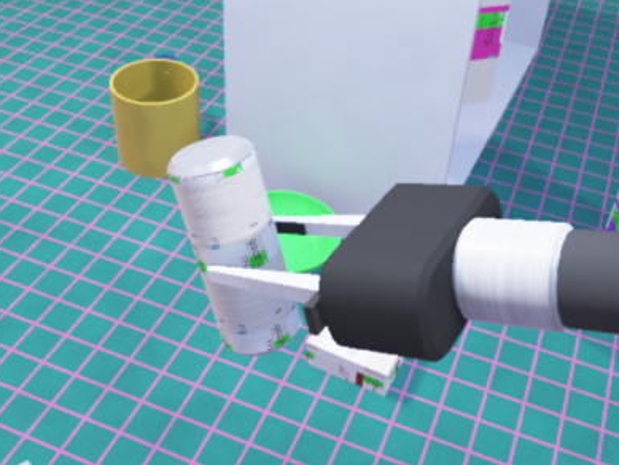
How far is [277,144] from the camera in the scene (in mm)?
807

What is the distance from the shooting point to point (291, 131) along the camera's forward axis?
78.8cm

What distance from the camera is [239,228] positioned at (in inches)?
18.76

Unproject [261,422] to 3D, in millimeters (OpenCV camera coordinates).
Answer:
(-37, 147, 640)

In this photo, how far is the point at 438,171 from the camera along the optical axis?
29.09 inches

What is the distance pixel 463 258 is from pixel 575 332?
37.0cm

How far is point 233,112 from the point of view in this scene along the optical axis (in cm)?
80.8

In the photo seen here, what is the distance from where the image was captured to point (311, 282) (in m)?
0.441

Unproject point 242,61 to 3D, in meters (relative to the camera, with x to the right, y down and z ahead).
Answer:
(-0.064, -0.164, 0.763)

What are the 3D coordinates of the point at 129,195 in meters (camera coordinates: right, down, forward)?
(-0.186, -0.039, 0.838)

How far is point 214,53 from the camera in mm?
1063

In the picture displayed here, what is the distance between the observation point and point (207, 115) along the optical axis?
0.953 m

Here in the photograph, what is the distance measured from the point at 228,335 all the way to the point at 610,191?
0.537 meters

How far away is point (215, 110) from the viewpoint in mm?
962

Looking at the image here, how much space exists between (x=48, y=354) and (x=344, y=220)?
31.9 cm
